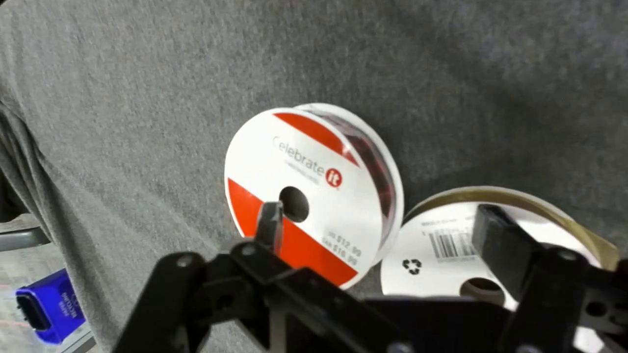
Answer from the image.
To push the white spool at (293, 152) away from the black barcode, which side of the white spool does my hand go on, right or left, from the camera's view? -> right
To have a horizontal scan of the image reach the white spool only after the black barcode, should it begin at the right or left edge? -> right
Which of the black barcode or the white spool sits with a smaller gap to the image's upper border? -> the white spool
